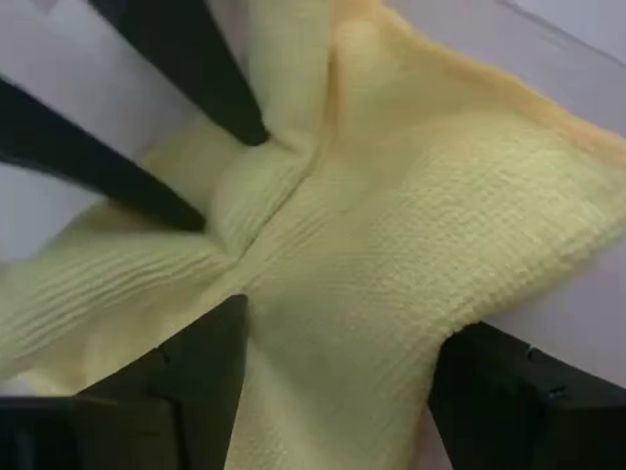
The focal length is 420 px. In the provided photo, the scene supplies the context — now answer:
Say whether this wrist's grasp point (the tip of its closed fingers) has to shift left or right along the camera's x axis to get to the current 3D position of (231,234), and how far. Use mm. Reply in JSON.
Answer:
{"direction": "left", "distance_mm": 26}

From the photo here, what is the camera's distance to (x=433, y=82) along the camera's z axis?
0.375 feet

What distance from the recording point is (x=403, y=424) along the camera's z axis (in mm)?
100

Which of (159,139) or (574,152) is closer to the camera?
(574,152)

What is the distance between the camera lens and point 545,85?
126mm

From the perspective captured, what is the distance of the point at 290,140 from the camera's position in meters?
0.118

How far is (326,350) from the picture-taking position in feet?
0.344

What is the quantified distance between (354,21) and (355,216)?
0.057m

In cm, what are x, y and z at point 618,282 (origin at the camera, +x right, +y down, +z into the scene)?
(7.9, 1.2, 11.3)

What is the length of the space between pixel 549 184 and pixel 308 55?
6.9 centimetres

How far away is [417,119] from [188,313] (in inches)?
3.27

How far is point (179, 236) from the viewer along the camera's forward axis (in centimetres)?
11.8

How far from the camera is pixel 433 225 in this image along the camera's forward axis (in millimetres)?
101

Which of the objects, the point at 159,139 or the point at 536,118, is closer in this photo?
the point at 536,118

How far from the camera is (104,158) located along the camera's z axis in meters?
0.101

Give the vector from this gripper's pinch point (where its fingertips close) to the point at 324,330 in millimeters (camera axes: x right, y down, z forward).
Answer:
(-1, 5, -4)

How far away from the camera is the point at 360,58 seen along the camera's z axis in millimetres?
119

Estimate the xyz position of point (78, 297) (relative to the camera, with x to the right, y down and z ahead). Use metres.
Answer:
(-0.064, 0.017, 0.111)

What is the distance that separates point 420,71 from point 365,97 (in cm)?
1.6

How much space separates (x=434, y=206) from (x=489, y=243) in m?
0.015

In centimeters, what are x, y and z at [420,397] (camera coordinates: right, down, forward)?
(2.4, 3.7, 9.8)

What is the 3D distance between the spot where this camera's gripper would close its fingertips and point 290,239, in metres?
0.021

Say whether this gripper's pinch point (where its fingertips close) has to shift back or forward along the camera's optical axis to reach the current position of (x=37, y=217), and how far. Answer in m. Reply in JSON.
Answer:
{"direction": "forward", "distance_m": 0.047}

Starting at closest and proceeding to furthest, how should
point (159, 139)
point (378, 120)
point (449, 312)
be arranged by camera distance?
point (449, 312) < point (378, 120) < point (159, 139)

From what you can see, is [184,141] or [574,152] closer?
[574,152]

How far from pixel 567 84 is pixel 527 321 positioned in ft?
0.226

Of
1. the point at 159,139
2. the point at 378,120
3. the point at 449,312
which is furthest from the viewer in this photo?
the point at 159,139
